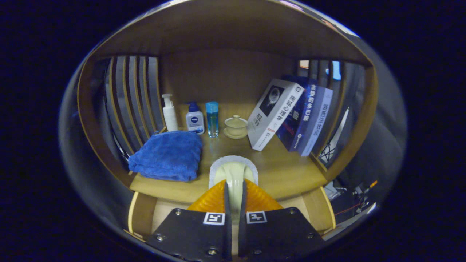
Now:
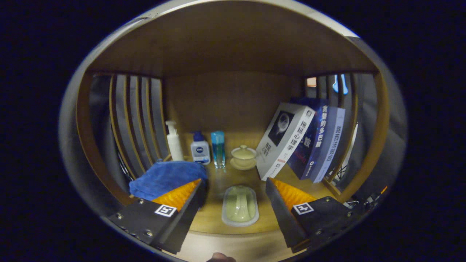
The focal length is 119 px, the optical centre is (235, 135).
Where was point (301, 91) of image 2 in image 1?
[293, 70]
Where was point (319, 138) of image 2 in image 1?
[307, 113]
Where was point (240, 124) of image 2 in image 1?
[233, 97]
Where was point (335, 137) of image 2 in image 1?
[322, 114]
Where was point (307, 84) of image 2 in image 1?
[300, 65]
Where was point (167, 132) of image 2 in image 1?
[163, 105]
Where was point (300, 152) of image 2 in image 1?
[289, 125]
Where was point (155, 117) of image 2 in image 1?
[151, 92]
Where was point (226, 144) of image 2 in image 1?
[220, 113]
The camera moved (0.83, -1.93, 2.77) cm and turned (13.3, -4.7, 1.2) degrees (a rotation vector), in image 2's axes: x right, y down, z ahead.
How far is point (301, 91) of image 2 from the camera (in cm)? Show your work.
Match in image 1: (293, 70)
Lens distortion: too large to triangulate
Estimated depth: about 38.4 cm
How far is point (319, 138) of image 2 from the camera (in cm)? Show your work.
Match in image 1: (307, 113)
Lens distortion: too large to triangulate
Estimated depth: about 24.8 cm
